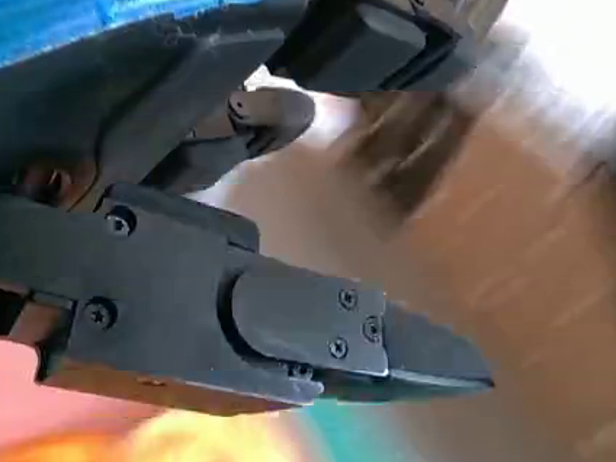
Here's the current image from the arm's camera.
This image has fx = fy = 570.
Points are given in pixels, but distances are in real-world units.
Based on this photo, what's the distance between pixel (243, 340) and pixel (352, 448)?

The estimated distance from pixel (352, 448) to pixel (243, 340) is 40.8cm.

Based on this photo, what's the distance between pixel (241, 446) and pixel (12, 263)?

The estimated distance from pixel (12, 263) to pixel (241, 446) is 24.7cm.

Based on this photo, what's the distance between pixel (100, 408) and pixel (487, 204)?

The estimated distance from pixel (487, 204) to pixel (100, 408) is 237.9cm.

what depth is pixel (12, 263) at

Seen from the camera, pixel (12, 263) lies at a depth of 6.4cm.

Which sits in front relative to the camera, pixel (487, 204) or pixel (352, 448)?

Looking at pixel (487, 204) and pixel (352, 448), the camera sits closer to pixel (352, 448).

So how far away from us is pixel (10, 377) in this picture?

The z-distance from the camera to pixel (10, 377) is 26.3cm.

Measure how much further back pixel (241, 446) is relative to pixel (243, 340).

Subtracting the depth of pixel (243, 340) from that of pixel (241, 446) gives 19.8cm.

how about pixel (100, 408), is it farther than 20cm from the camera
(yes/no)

yes

